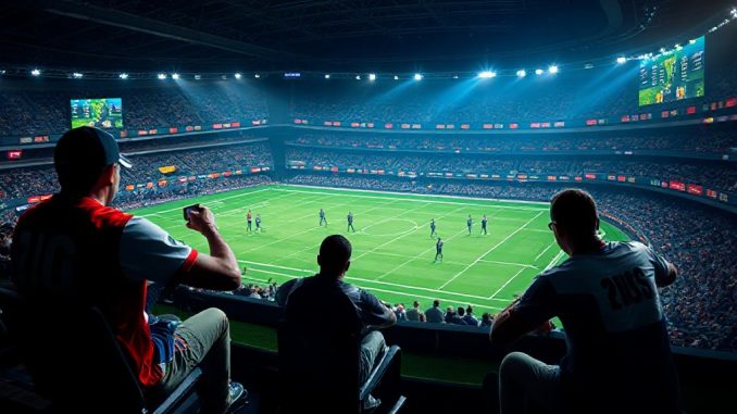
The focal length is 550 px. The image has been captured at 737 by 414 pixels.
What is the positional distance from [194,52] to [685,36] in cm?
4804

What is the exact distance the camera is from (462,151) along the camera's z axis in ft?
234

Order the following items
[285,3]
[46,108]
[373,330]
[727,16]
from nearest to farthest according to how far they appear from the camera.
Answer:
[373,330]
[727,16]
[285,3]
[46,108]

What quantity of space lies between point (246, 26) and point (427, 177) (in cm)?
2974

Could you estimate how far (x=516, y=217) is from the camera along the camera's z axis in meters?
49.6

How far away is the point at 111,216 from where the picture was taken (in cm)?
285

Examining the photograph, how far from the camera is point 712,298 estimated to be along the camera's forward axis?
2238 cm

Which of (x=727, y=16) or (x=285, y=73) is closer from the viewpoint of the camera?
(x=727, y=16)

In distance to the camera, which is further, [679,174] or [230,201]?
[230,201]

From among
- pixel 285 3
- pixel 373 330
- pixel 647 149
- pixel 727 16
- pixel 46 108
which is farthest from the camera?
pixel 46 108

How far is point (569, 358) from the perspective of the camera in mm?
3303

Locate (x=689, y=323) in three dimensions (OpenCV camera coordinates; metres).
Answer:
(11.90, 4.31, 20.38)

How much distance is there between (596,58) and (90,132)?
6099cm

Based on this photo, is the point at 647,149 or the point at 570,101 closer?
the point at 647,149

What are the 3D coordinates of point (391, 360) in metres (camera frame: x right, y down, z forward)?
(0.19, 1.26, 4.51)

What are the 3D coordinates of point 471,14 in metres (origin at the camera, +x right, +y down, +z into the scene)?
(9.00, -16.87, 48.22)

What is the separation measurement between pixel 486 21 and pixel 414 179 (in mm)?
24726

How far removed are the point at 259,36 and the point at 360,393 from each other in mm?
57577

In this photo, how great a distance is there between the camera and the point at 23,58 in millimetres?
53812

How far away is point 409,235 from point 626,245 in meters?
39.5

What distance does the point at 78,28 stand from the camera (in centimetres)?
4466

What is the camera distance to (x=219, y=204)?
5806 cm

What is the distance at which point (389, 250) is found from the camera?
125 feet
